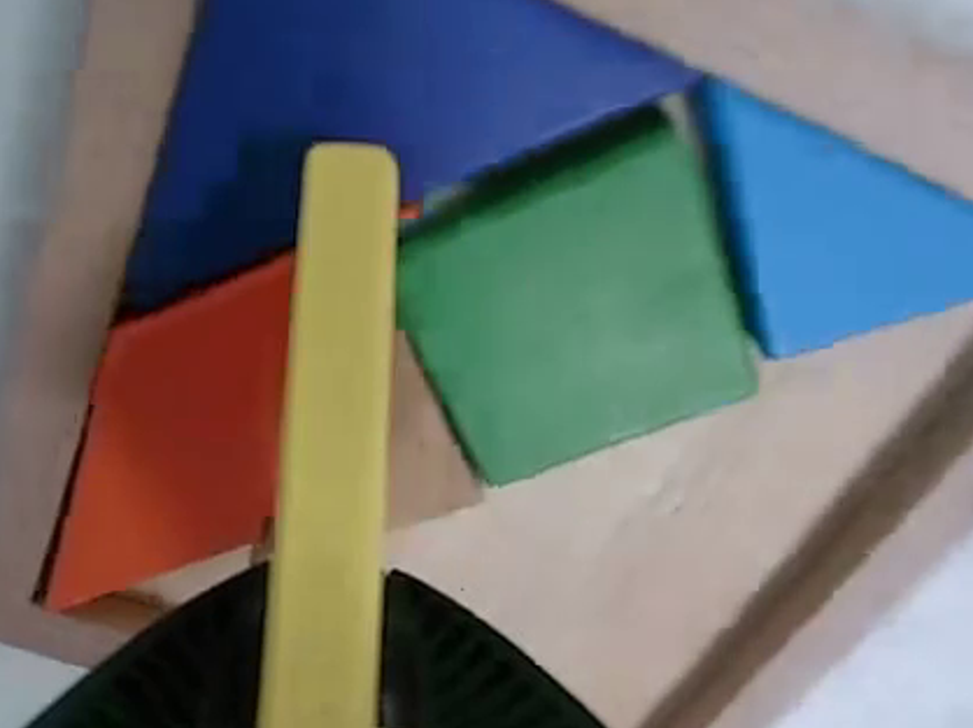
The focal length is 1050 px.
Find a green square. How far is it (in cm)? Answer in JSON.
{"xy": [571, 317], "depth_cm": 11.8}
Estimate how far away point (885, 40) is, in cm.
10.8
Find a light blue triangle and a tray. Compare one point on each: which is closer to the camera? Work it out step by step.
Light blue triangle: pixel (839, 224), depth ≈ 11.4 cm
Tray: pixel (699, 550), depth ≈ 14.8 cm
Depths: 11.4 < 14.8
Closer to the camera: light blue triangle
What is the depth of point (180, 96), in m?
0.106
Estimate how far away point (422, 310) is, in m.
0.118
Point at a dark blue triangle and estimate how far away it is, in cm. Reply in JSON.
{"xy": [373, 84], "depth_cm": 10.6}
